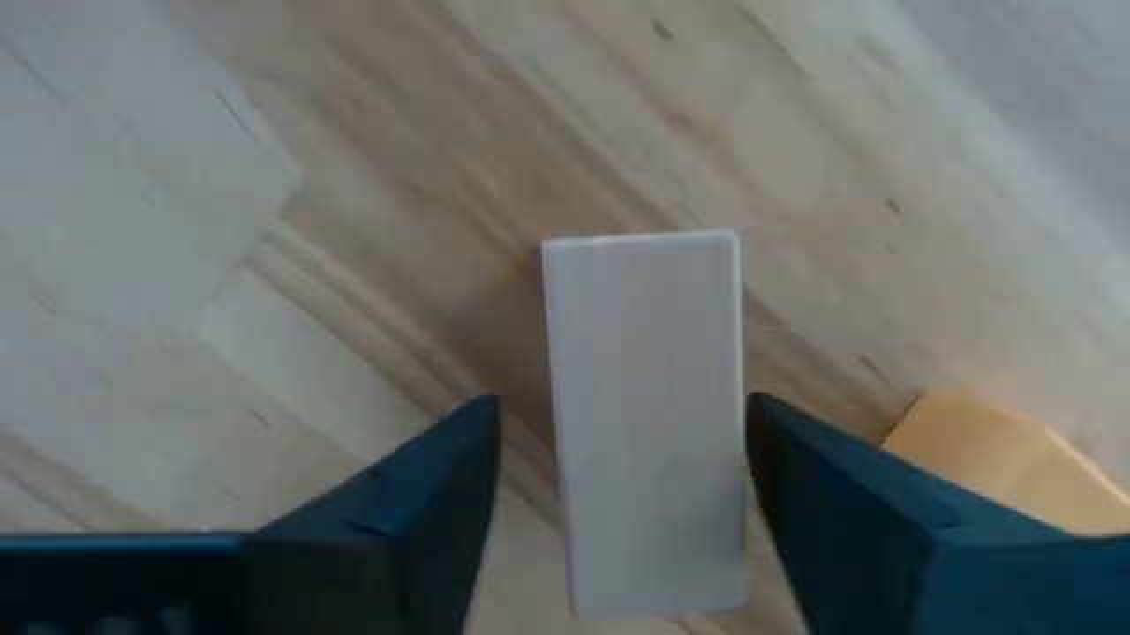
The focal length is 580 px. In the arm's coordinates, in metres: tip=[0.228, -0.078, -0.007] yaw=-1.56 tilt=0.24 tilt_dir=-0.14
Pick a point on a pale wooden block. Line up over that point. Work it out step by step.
Pale wooden block: pixel (640, 353)
Spot straight below the gripper: (631, 417)
Offset right in the image ≈ -0.002 m
Offset up in the image ≈ 0.016 m
Image right, in the arm's axes = (cos(yaw), sin(yaw)) = (cos(-1.56), sin(-1.56)) = (0.011, -1.000)
Image up, in the arm's axes = (-sin(yaw), cos(yaw)) = (1.000, 0.011)
Move = offset right * image right + offset up * image up = -0.002 * (0.011, -1.000) + 0.016 * (1.000, 0.011) = (0.016, 0.002) m
New position = tip + move = (0.228, -0.078) + (0.016, 0.002) = (0.244, -0.076) m
Distance to move = sqrt(0.016^2 + 0.002^2) = 0.016 m
Lined up already (within 0.02 m)? 0.016 < 0.02, so yes
